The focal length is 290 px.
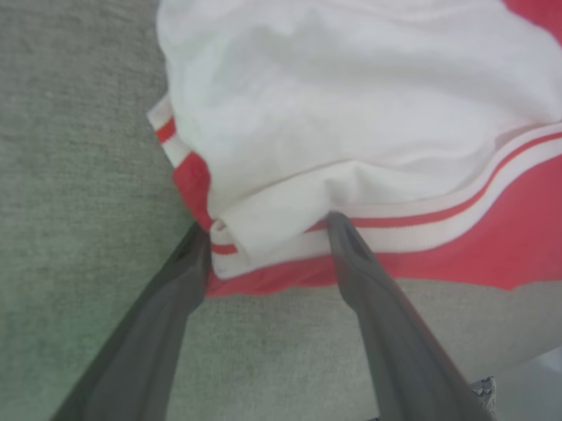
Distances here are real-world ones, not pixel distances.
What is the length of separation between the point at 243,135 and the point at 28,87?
0.054 metres

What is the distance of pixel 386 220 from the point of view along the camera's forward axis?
11.1cm

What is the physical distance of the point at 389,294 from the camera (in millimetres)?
71

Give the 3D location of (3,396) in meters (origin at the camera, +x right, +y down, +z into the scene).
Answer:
(-0.085, 0.057, 0.085)

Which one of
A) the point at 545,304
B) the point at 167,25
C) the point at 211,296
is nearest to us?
the point at 167,25

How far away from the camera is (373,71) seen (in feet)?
0.297

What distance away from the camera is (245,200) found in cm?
8.9

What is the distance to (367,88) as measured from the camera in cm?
9.4

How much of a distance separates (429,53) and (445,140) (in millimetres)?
33

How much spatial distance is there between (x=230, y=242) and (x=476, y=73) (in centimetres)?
10.7

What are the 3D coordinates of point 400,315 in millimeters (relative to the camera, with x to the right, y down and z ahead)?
(27, 24, 66)

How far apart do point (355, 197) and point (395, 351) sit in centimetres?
5.5

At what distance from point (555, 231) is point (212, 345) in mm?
198

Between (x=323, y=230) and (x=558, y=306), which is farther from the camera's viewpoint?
(x=558, y=306)

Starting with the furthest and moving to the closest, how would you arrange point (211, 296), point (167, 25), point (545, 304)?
point (545, 304) → point (211, 296) → point (167, 25)

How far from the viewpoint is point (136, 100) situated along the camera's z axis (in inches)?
2.99

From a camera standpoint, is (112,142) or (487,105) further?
(487,105)

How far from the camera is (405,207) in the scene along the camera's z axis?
111mm

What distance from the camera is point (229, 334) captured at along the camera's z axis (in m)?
0.109

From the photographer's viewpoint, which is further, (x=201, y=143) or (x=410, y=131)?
(x=410, y=131)

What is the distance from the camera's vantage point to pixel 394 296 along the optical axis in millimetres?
70

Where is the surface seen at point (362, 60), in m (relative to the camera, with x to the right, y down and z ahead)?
(0.025, -0.047, 0.087)

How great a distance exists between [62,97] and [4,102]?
0.013 metres
